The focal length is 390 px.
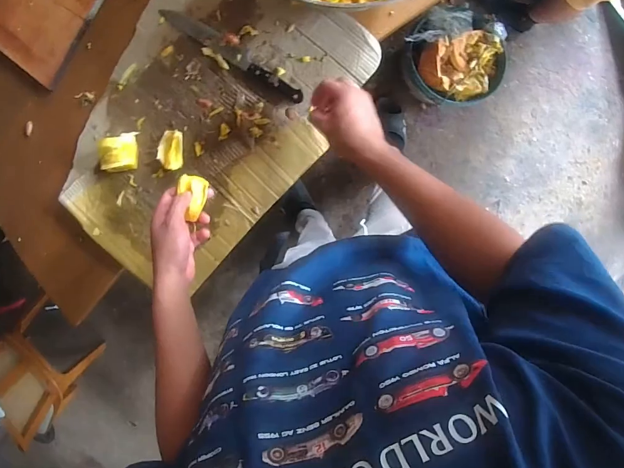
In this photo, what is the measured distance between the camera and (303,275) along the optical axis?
435 mm

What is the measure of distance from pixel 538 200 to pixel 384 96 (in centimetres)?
82.2

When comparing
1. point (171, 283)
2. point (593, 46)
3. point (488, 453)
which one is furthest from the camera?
point (593, 46)

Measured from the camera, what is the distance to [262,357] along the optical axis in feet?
1.013

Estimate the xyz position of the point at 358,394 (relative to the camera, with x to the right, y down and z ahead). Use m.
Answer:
(0.029, 0.108, 0.243)

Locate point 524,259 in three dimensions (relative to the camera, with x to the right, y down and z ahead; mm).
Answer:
(201, 26, 327)

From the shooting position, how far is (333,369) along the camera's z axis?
0.284 meters

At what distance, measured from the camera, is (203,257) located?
2.255 ft

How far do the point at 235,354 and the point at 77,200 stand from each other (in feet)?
1.727

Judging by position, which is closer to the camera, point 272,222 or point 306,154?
point 306,154

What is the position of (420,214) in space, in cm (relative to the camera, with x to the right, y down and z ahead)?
(12.9, -2.3, 44.9)

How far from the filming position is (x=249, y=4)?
0.590 meters

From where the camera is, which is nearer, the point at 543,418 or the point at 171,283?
the point at 543,418

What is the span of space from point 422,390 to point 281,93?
0.540m

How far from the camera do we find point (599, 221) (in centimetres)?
152.9

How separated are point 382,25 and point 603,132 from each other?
1502mm

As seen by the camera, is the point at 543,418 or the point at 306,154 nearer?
the point at 543,418

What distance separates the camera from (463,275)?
43.3 cm

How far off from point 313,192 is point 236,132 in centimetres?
85.3

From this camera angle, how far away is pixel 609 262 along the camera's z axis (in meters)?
1.636

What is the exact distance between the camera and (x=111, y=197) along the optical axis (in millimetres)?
669

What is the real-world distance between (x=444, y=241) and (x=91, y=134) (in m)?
0.655

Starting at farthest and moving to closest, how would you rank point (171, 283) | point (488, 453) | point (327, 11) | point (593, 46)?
point (593, 46)
point (327, 11)
point (171, 283)
point (488, 453)
